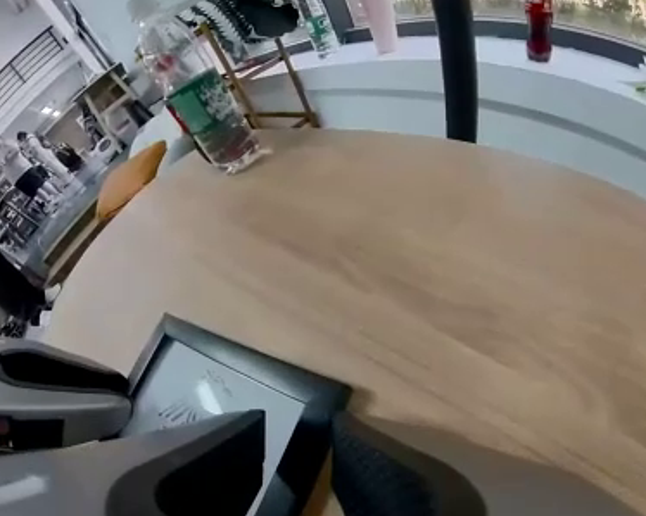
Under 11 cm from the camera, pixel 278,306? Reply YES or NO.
NO
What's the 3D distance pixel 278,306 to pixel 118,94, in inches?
~132.8 in
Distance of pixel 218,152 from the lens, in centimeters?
Roughly 29.0 cm from the viewpoint.
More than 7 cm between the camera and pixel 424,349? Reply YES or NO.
YES
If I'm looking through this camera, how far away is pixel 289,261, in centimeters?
I'd estimate 18.7 cm.
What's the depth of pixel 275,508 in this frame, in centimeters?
8.7 cm, roughly.
